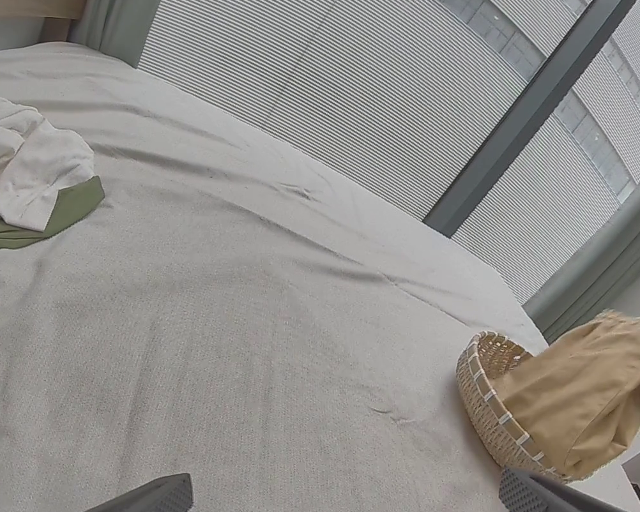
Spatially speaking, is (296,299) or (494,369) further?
(494,369)

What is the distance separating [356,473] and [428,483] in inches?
3.55

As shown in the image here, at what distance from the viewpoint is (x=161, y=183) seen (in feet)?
1.553

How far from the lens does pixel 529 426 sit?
0.307 m

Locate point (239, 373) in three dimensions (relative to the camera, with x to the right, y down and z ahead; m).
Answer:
(-0.075, 0.107, 0.288)

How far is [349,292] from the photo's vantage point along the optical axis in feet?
1.662

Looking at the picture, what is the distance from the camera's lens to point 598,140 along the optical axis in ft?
3.812

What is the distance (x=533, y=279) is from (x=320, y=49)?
4.717ft

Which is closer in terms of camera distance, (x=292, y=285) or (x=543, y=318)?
(x=292, y=285)

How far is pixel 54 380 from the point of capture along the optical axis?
193 mm

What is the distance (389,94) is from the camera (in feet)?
3.926

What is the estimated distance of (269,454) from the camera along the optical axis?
0.775 feet

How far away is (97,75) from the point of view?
0.726 meters

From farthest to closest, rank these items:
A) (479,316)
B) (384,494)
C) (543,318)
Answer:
(543,318), (479,316), (384,494)

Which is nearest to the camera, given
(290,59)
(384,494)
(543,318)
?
(384,494)

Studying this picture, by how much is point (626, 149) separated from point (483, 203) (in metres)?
0.801

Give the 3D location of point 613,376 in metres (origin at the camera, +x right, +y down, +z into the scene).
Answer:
(0.324, 0.121, 0.266)

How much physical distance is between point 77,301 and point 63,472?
0.151 meters

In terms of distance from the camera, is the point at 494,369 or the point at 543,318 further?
the point at 543,318

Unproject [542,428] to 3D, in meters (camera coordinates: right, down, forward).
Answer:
(0.256, 0.190, 0.294)

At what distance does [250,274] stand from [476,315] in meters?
0.582

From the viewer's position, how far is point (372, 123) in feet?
4.075

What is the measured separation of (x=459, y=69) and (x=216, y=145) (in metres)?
0.999
